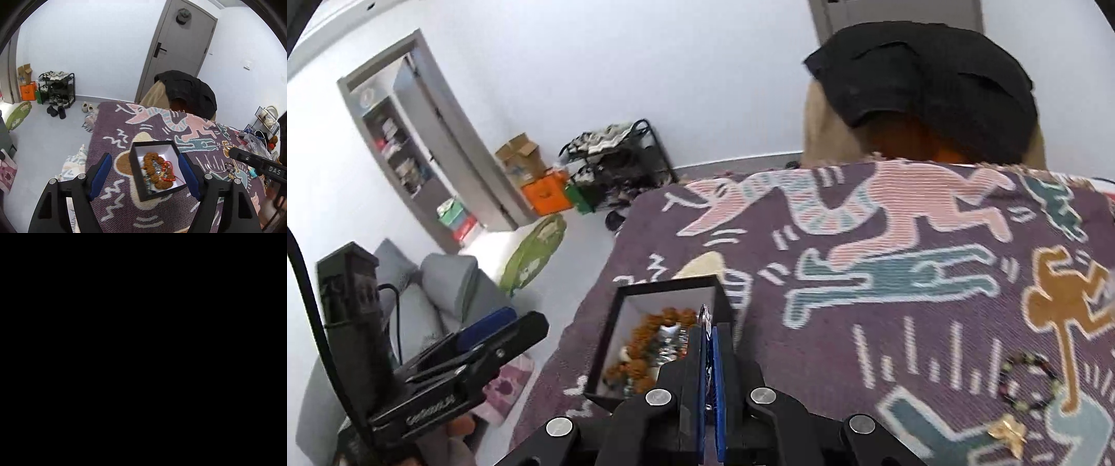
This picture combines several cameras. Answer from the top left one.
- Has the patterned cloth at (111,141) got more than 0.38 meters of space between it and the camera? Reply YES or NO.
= NO.
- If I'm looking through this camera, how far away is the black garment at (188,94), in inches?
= 25
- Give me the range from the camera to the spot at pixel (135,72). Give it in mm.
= 1477
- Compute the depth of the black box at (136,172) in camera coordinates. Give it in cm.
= 21
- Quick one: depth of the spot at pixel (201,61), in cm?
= 140
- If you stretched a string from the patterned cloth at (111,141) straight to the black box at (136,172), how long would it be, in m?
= 0.11
